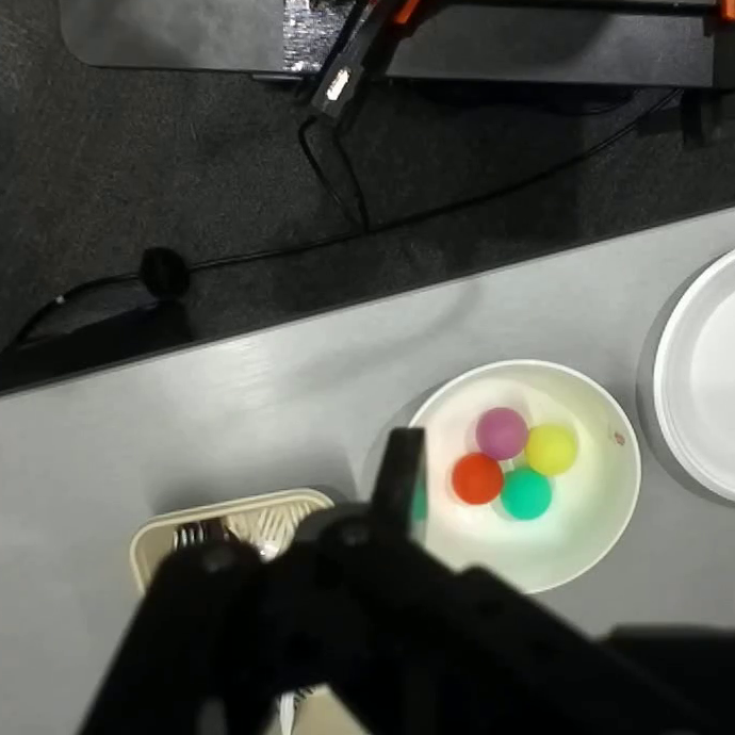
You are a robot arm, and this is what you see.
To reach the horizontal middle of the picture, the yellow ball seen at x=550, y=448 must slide left.
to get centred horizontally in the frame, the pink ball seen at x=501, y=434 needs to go left.
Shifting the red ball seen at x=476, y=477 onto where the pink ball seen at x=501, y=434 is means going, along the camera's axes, 1.9 cm to the right, 3.5 cm up and 1.5 cm back.
